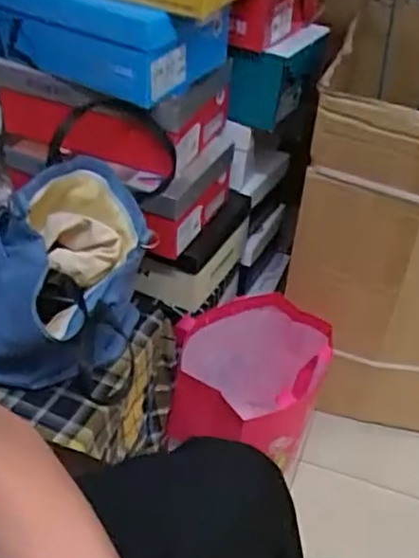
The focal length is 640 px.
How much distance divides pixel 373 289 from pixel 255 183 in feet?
1.00

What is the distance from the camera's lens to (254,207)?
4.041 feet

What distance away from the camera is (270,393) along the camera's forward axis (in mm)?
1091

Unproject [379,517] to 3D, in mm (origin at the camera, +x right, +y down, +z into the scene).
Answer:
(303, 424, 1094)

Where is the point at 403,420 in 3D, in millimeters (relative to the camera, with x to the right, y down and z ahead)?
(371, 271, 1200)

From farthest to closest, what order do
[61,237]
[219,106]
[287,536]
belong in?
[219,106], [61,237], [287,536]

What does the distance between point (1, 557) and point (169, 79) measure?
724mm

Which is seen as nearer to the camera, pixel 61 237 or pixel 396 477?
pixel 61 237

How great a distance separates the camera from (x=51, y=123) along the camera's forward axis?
40.61 inches

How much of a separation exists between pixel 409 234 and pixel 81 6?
1.849ft

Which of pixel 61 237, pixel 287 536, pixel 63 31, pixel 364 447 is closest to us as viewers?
pixel 287 536

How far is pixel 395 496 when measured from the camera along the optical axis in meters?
1.12

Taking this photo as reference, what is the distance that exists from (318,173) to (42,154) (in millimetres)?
433

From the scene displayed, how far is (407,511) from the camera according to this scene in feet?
3.62

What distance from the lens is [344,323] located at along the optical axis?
44.57 inches

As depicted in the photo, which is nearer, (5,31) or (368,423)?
(5,31)

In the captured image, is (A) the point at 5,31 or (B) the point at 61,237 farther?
(A) the point at 5,31

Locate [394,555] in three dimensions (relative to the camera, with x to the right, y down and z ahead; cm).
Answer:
(31.8, 47.3, 104.6)

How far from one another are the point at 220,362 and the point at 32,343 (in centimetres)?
37.1

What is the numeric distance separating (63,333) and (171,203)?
1.050 ft

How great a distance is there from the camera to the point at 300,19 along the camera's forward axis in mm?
1221

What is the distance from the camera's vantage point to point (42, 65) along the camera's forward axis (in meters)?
1.01

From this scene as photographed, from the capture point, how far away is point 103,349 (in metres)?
0.82
